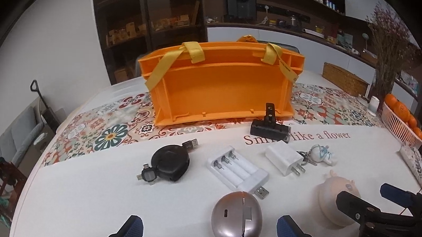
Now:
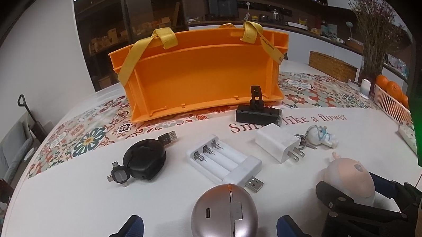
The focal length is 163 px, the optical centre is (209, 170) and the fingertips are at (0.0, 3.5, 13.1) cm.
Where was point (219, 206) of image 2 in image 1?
[234, 208]
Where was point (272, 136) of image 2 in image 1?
[280, 153]
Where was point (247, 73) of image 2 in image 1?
[264, 90]
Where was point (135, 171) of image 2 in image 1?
[163, 173]
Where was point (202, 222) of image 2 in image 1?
[220, 219]
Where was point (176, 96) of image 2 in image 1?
[198, 105]
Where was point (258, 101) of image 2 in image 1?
[271, 118]
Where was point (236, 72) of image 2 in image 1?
[254, 88]
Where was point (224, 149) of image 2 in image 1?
[239, 160]
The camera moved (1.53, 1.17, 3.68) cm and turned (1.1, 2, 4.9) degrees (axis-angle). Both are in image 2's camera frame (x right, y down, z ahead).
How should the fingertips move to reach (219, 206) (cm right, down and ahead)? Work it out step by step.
Match in image 1: (234, 208)
Lens distortion: small
Without the rotation = (234, 208) rotated by (-1.1, -2, -4.9) degrees = (232, 209)
Shift in x = 232 - 219 = 13 px
Pixels from centre = 232 - 209 = 23 px
Depth = (focal length × move right - pixels from centre × move ahead) / shift = (163 × 1.53 - 23 × 3.68) / 13 = (249.39 - 84.64) / 13 = 164.75 / 13 = 12.7 cm
Right of the camera = (x - centre x) × depth / focal length = (219 - 209) × 12.7 / 163 = 0.8 cm
Down from the camera = (y - centre y) × depth / focal length = (206 - 170) × 12.7 / 163 = 2.8 cm
From the fingertips = (right, down, depth) - fingertips = (0.8, 2.8, 12.7) - (0.0, 3.5, 13.1) = (0.8, -0.7, -0.4) cm
Between the fingers? yes
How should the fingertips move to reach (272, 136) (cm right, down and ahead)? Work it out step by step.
Match in image 1: (280, 153)
Lens distortion: small
Without the rotation = (280, 153) rotated by (-1.1, -2, -4.9) degrees = (272, 151)
Shift in y = 151 - 136 = 15 px
Pixels from centre = 151 - 170 = -19 px
Depth = (focal length × move down - pixels from centre × move ahead) / shift = (163 × 1.17 - (-19) × 3.68) / 15 = (190.71 - (-69.92)) / 15 = 260.63 / 15 = 17.4 cm
Right of the camera ≈ 7.2 cm
Down from the camera ≈ -3.9 cm
From the fingertips = (right, down, depth) - fingertips = (7.2, -3.9, 17.4) - (0.0, 3.5, 13.1) = (7.2, -7.4, 4.3) cm
Between the fingers? no
